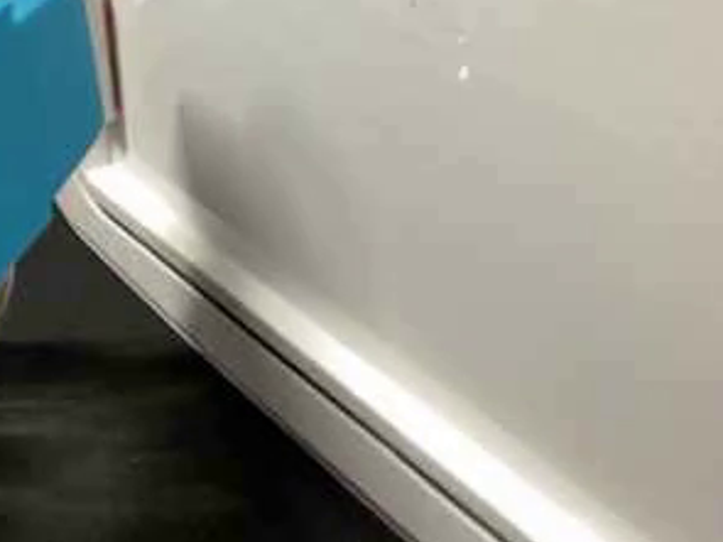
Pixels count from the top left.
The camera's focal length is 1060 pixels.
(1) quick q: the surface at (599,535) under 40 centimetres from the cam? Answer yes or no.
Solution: yes
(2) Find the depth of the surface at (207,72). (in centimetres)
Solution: 20.6 centimetres
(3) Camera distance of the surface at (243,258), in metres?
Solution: 0.227 metres
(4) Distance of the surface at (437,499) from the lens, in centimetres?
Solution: 20.2 centimetres
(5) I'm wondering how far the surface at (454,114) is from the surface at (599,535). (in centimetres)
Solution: 7.2 centimetres
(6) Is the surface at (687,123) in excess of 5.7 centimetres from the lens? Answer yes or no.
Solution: yes
